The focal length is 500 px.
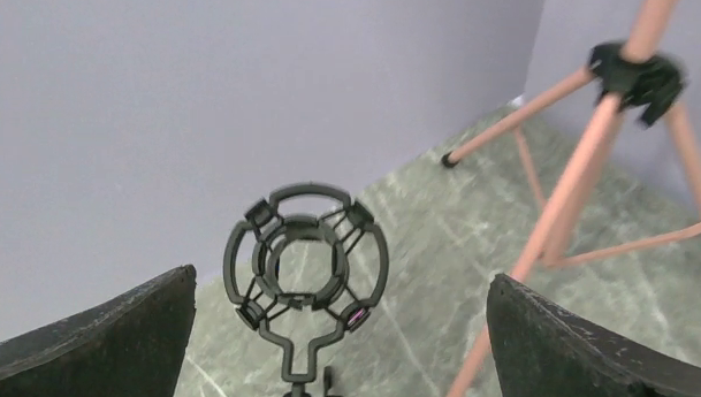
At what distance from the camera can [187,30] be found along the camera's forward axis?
1.318 feet

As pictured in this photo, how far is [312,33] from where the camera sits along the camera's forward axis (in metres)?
0.48

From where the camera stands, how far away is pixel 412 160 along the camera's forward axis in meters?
0.68

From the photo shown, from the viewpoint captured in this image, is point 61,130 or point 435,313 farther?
point 435,313

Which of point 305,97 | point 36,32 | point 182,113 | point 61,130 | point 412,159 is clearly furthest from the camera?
point 412,159

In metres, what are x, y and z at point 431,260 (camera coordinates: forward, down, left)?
(0.564, 0.071, -0.093)

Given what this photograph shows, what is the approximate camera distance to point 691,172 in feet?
1.27

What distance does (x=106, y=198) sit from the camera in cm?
43.7

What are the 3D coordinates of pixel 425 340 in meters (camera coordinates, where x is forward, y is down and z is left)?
(0.498, 0.144, -0.077)

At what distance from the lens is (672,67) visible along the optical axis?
0.33 metres

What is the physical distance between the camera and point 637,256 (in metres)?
0.55

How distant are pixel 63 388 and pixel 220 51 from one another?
1.262 feet

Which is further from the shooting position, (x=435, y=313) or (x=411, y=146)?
(x=411, y=146)

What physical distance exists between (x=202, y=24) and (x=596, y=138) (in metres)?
0.31

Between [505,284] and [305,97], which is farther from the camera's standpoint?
[305,97]

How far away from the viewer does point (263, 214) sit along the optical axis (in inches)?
12.16

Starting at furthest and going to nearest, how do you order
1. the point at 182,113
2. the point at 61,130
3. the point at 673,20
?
the point at 673,20 → the point at 182,113 → the point at 61,130

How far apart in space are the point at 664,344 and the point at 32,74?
23.48 inches

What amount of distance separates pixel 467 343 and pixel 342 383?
0.433 ft

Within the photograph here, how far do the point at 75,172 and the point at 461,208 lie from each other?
417mm

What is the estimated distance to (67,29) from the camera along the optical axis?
0.35 metres

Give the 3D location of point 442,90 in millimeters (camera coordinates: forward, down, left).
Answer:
(641, -138, -119)

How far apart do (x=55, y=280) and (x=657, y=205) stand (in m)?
0.67
